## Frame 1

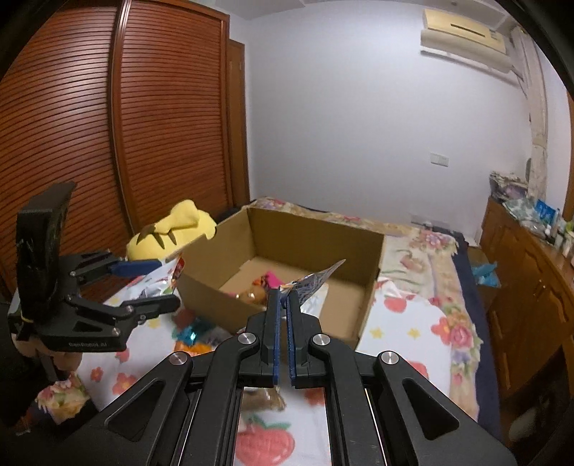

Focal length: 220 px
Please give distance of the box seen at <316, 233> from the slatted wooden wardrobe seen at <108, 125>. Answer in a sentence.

The distance is about 90 cm.

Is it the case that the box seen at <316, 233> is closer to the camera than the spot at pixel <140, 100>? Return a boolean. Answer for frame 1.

True

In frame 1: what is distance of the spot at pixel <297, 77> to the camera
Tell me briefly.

Around 169 cm.

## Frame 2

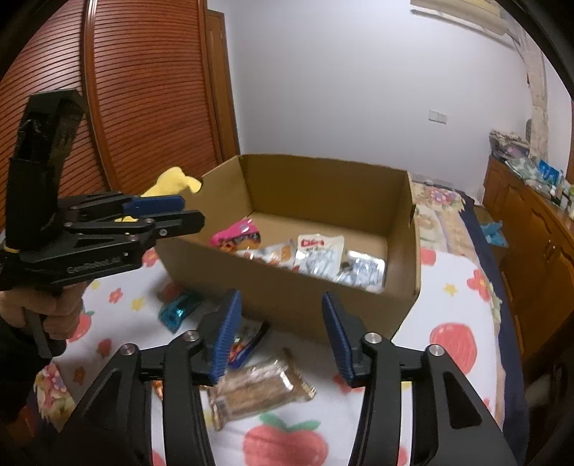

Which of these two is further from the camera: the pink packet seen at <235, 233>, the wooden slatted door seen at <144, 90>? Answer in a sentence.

The wooden slatted door lies farther out.

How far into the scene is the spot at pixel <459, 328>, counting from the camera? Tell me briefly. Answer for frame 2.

Roughly 19 cm from the viewpoint.

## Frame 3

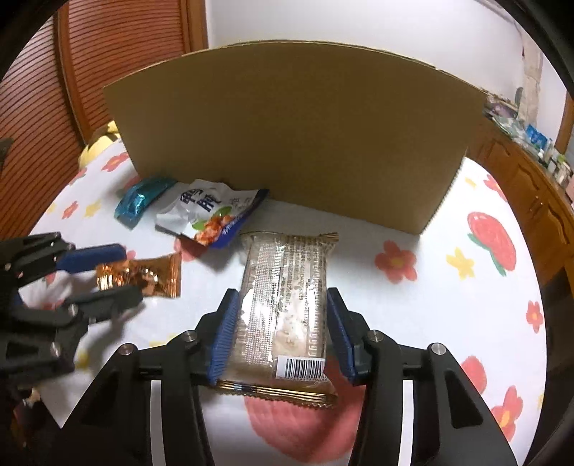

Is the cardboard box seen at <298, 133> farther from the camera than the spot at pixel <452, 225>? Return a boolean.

False

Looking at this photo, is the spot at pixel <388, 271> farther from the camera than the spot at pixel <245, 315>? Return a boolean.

True

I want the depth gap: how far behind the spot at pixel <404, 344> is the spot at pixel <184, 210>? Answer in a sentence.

The spot at pixel <184, 210> sits 5 cm further back.

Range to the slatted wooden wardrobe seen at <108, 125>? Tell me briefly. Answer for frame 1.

60 cm or so.

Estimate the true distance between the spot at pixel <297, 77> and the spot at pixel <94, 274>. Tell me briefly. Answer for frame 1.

Close to 220 cm.

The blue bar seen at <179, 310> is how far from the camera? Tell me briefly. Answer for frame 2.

Estimated at 26 cm.

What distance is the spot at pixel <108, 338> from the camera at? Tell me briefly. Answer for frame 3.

Roughly 10 cm from the viewpoint.

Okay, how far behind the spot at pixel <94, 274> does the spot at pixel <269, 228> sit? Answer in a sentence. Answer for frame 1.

That's about 33 cm.

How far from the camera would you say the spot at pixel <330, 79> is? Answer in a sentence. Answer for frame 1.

It's about 157 cm away.

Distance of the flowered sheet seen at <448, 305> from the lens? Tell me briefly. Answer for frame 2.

Close to 23 cm.

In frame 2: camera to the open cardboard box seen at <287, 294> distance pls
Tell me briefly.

About 18 cm from the camera.

